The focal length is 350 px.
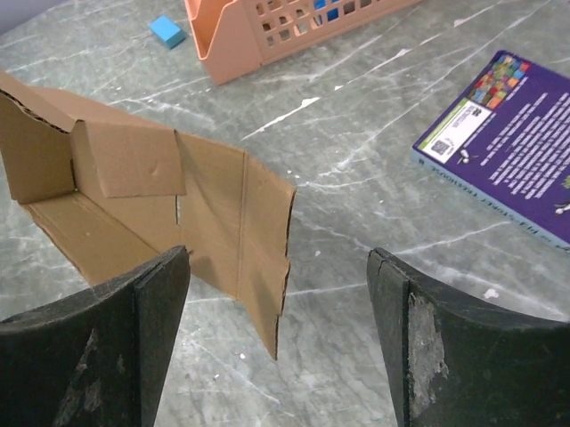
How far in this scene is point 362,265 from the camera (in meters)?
0.301

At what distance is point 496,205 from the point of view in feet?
0.928

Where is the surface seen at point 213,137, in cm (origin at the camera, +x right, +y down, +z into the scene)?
(-9.0, -8.5, 40.4)

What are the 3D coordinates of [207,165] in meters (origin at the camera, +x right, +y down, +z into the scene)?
(-0.043, -0.024, 0.180)

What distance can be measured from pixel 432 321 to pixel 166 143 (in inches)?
5.89

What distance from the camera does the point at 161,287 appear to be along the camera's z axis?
11.9cm

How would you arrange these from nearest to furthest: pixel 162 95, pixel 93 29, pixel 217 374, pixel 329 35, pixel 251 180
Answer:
pixel 251 180 → pixel 217 374 → pixel 329 35 → pixel 162 95 → pixel 93 29

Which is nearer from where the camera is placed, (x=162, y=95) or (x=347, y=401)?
(x=347, y=401)

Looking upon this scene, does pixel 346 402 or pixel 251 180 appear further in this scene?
pixel 346 402

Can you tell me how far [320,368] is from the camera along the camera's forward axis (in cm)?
27.4

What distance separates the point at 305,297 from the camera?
0.300 meters

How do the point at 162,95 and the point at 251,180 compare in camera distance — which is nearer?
the point at 251,180

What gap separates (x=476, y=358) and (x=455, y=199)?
0.869 ft

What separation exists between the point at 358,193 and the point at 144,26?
44.8 cm

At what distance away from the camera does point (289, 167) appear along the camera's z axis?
36.2 centimetres

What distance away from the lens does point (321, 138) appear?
0.368 metres

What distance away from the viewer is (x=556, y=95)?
0.298 m

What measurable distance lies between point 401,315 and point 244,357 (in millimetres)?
217

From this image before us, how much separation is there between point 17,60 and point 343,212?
0.626 metres

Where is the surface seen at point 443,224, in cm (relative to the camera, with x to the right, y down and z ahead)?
(13.1, 1.2, 29.9)

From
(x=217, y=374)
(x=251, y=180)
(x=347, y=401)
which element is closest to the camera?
(x=251, y=180)

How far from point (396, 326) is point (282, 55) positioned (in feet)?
1.298

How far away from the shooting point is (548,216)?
0.265 m
